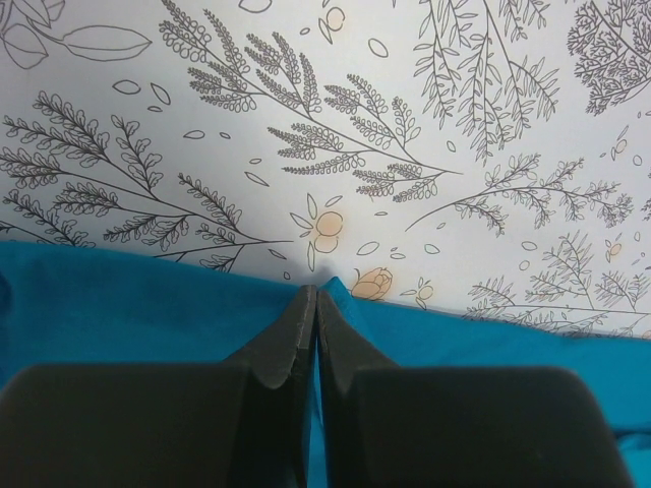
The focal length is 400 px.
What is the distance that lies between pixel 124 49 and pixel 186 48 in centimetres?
1.6

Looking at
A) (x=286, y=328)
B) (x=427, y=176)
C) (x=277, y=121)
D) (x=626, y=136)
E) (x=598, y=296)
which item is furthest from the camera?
(x=598, y=296)

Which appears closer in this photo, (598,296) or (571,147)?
(571,147)

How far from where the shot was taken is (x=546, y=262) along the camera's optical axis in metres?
0.20

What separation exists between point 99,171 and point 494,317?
0.19 meters

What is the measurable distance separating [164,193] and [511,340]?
18.8cm

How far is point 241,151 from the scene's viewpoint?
0.414ft

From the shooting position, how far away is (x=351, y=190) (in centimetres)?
14.5

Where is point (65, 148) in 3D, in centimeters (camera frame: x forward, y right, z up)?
(11.1, -7.1, 2.8)

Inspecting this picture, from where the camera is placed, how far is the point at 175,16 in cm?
10.4

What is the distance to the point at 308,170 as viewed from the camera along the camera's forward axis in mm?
136

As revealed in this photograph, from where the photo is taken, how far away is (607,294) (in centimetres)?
23.2

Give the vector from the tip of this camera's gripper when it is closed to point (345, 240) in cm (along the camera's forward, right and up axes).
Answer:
(0.6, 1.2, 2.1)

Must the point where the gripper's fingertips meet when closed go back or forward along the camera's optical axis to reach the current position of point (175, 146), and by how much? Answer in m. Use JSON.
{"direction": "back", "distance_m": 0.030}

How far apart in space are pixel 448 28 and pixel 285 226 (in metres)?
0.08

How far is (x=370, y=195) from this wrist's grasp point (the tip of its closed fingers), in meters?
0.04

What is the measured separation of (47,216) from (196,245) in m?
0.04

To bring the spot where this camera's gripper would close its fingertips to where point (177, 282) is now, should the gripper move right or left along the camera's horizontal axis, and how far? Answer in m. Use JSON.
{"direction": "left", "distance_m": 0.047}

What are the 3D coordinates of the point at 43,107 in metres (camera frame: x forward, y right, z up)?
(0.104, -0.073, 0.037)

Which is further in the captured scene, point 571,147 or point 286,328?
point 571,147

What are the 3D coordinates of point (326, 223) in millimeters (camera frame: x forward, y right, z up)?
(149, 3, 9)

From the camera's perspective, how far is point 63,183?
0.12 meters

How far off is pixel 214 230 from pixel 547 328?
0.659ft

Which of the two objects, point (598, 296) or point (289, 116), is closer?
point (289, 116)

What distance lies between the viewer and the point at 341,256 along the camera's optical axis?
0.519 feet

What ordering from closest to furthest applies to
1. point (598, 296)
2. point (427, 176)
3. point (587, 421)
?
point (587, 421) → point (427, 176) → point (598, 296)

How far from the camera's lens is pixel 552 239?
193mm
